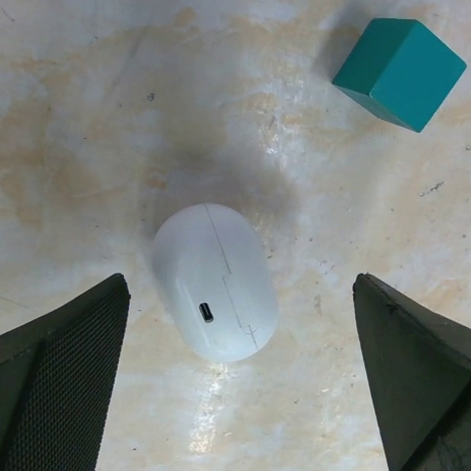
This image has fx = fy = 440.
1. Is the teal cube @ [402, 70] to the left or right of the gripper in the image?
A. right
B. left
A
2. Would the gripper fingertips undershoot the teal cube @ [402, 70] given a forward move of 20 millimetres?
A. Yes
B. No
A
